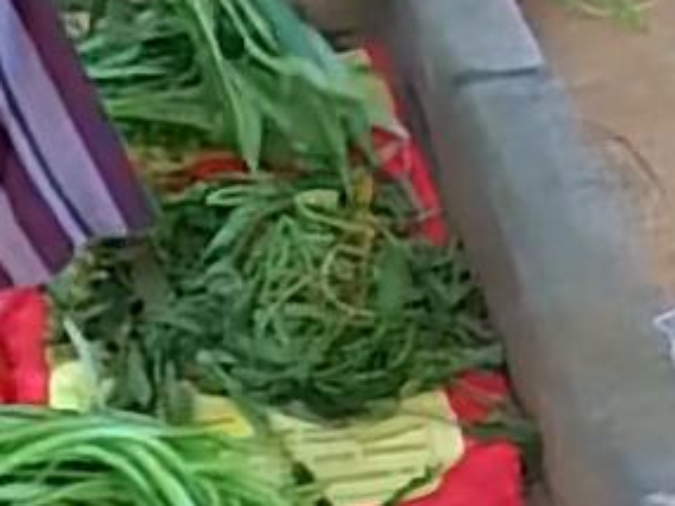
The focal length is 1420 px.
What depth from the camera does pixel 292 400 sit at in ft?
3.403

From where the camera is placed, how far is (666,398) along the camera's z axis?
89.8 cm

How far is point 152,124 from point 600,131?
43.6cm

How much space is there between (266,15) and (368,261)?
8.79 inches

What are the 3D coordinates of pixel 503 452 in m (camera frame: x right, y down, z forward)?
(0.117, 0.142, 0.998)

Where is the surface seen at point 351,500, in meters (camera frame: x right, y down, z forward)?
(0.010, 0.172, 0.987)

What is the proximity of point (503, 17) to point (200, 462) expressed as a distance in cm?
59.5

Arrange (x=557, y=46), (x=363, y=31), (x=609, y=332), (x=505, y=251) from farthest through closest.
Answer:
(x=363, y=31), (x=557, y=46), (x=505, y=251), (x=609, y=332)

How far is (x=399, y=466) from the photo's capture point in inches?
39.10

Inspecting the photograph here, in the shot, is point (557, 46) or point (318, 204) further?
point (557, 46)

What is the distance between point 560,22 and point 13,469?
0.810 meters

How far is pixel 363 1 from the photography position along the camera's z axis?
1.537 metres

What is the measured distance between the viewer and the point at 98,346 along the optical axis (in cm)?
108.7

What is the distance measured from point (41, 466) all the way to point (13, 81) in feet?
0.742

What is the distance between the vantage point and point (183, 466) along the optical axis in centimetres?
86.6

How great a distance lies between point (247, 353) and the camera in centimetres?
106.9

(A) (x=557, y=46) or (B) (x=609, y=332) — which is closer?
(B) (x=609, y=332)

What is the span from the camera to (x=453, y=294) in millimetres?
1167

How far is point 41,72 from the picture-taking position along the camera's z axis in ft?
2.570

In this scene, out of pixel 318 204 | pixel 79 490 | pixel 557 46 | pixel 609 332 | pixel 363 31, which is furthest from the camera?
pixel 363 31

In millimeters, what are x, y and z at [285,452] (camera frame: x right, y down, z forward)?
(-36, 139, 985)

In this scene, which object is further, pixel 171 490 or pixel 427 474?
pixel 427 474

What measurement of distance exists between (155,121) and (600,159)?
453mm
